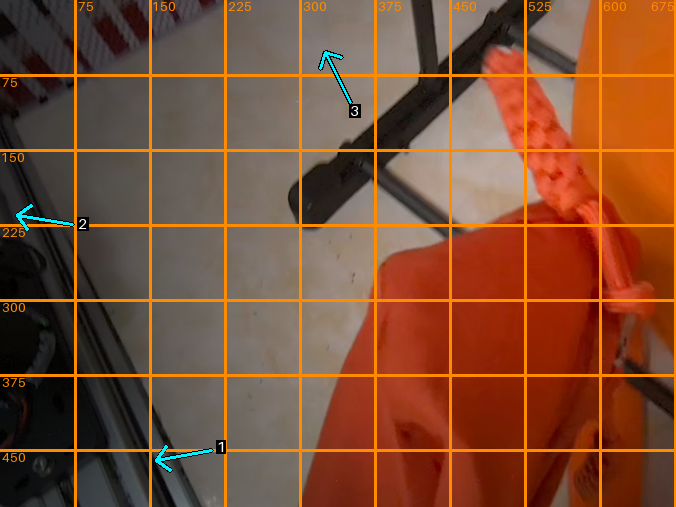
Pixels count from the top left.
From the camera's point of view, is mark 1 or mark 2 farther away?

mark 2

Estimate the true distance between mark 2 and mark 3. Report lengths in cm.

30.3

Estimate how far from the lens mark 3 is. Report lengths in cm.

53.2

